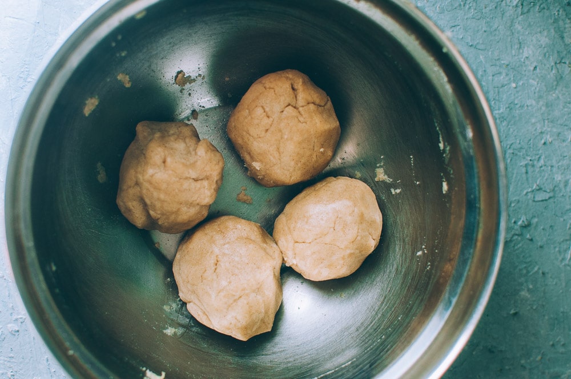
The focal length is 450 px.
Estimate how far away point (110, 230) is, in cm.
25.1
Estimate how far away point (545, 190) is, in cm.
25.8
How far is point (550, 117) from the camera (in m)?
0.259
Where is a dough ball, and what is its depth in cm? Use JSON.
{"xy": [230, 276], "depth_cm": 24.9}
